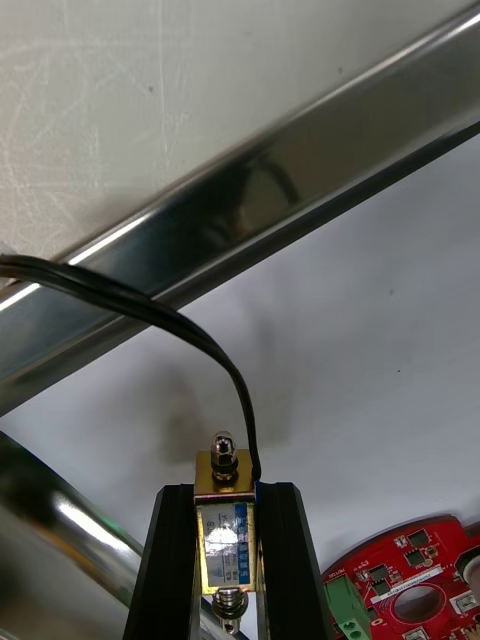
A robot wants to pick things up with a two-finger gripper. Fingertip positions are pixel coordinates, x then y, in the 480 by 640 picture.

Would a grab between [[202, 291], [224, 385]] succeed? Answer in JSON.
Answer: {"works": false, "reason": "slips"}

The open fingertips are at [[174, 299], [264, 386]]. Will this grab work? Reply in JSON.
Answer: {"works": false, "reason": "slips"}

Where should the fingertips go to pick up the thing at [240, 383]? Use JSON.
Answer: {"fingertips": [[156, 362], [288, 328]]}

